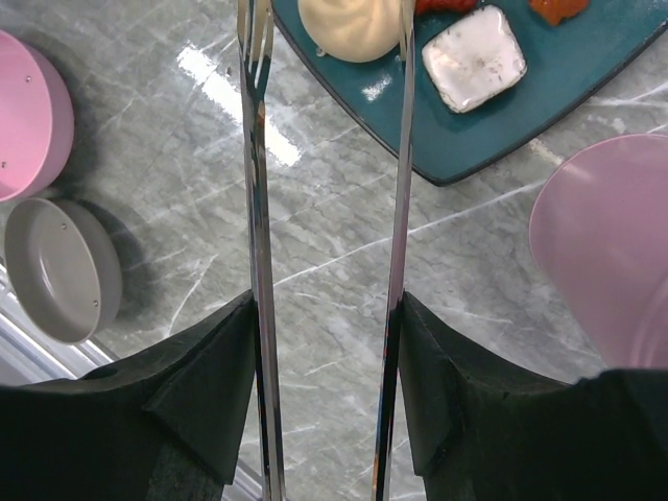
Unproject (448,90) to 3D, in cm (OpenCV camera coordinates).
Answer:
(5.3, -7.9, 20.4)

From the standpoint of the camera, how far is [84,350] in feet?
1.189

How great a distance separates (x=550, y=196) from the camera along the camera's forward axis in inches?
9.60

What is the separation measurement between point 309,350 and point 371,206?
124 mm

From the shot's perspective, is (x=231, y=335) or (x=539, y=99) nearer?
(x=231, y=335)

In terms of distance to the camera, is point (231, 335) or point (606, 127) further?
point (606, 127)

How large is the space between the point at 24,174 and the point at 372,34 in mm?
261

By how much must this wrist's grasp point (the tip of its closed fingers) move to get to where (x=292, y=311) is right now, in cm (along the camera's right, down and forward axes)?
(-3.1, 2.9, 15.7)

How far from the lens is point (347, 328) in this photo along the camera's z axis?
0.992 ft

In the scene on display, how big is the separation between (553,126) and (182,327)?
301mm

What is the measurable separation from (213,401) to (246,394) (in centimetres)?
3.1

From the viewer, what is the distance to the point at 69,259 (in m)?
0.325

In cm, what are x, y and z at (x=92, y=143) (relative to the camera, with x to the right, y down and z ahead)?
(-17.9, -7.5, 29.2)

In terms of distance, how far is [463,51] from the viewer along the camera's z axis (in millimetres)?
197

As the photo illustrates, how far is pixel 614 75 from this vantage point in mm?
202

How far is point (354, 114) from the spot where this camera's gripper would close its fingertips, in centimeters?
12.8

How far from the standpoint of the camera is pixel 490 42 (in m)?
0.194

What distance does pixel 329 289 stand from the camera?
29.5cm

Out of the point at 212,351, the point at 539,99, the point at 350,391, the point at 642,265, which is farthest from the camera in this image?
the point at 350,391

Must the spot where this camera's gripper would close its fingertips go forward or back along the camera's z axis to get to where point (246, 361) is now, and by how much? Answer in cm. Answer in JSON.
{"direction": "back", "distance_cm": 2.5}

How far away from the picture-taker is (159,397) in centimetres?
6.8

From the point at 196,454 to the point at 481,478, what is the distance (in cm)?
5.6

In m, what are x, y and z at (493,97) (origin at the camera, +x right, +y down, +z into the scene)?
(0.081, -0.080, 0.218)

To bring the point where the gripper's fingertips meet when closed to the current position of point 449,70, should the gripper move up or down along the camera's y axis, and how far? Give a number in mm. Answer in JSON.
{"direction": "up", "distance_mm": 106}

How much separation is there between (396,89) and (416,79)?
1.2cm

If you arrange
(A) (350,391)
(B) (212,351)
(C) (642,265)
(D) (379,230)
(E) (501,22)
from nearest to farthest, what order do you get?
(B) (212,351), (C) (642,265), (E) (501,22), (D) (379,230), (A) (350,391)
